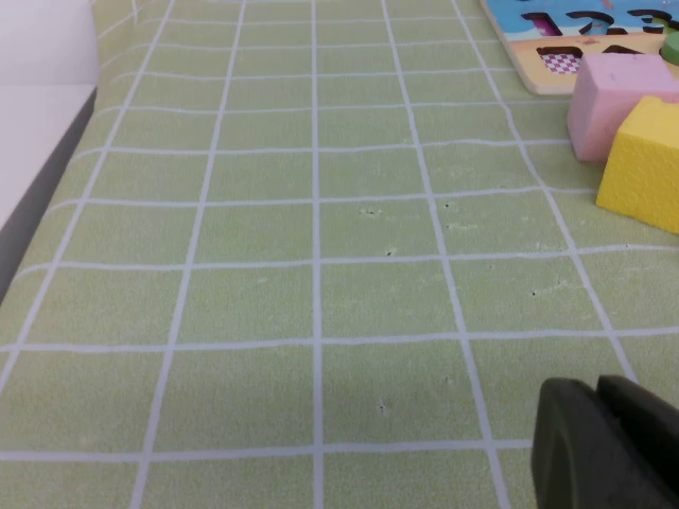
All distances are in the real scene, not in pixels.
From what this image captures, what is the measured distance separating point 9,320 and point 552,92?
0.29m

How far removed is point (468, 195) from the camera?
0.943 feet

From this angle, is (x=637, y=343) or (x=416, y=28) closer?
(x=637, y=343)

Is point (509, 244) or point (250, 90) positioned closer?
point (509, 244)

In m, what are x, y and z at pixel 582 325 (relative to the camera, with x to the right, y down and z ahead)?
(0.085, 0.023, 0.229)

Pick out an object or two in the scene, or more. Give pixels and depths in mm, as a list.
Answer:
- pink block (621, 101): 284 mm
- yellow block (643, 160): 258 mm

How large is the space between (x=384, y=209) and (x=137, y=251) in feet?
0.34

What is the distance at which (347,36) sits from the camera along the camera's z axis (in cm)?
42.3

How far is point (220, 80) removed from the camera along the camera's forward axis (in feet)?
1.24

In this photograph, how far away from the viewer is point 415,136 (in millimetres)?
327

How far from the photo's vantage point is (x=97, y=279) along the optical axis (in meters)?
0.25

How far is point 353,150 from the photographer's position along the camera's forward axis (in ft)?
1.04

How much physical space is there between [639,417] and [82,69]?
553mm

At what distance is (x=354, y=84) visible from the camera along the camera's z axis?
0.37 m

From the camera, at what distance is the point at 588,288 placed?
0.24 m

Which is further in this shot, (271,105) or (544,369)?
(271,105)

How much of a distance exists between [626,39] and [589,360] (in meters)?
0.26

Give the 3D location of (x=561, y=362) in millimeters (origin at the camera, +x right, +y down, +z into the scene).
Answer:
(73, 34, 217)
